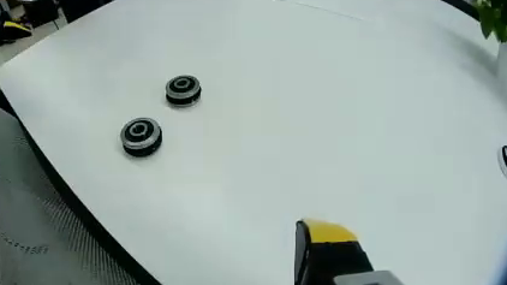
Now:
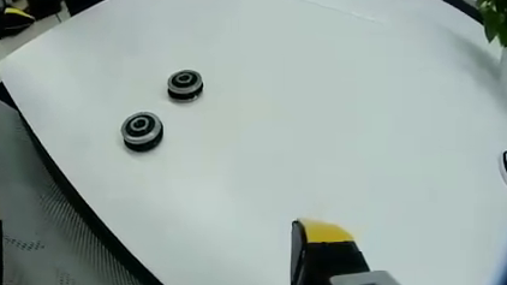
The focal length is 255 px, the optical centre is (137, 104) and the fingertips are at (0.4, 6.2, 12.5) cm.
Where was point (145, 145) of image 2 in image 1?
[144, 150]
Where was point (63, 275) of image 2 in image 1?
[63, 279]
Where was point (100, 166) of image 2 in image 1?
[100, 172]
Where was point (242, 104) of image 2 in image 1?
[238, 107]
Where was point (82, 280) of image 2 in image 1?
[83, 284]
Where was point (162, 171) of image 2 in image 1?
[162, 176]
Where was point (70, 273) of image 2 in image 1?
[70, 277]
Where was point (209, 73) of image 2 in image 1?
[207, 77]
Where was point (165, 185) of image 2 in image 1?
[164, 191]
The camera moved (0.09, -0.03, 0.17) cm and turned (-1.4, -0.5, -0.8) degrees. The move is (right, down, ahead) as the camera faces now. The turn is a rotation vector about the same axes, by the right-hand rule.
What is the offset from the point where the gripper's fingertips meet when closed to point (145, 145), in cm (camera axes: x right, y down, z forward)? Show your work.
Same point in image 1: (144, 150)
Lens distortion: small
With the camera's turn undone = (144, 150) rotated by (1.4, 0.5, 0.8) degrees = (146, 144)
Shift in x = 146 - 145 = 1 px, too small to triangulate
Estimated depth ~ 25.3 cm
Right of the camera = (x - centre x) * depth / focal length = (145 - 137) * 25.3 / 255 = 0.8 cm
Down from the camera = (y - centre y) * depth / focal length = (145 - 104) * 25.3 / 255 = 4.1 cm
From the fingertips = (right, down, depth) - fingertips = (0.8, 4.1, 25.3) - (0.4, 6.2, 12.5) = (0.4, -2.1, 12.8) cm
Is that point where the fingertips would close? no
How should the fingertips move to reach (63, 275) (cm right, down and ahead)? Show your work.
Same point in image 1: (63, 279)
Lens distortion: too large to triangulate
Estimated depth ~ 15.2 cm
Right of the camera ~ -5.5 cm
Down from the camera ~ 12.7 cm
From the fingertips = (right, down, depth) - fingertips = (-5.5, 12.7, 15.2) - (0.4, 6.2, 12.5) = (-5.9, 6.5, 2.7) cm
Is that point where the fingertips would close? no
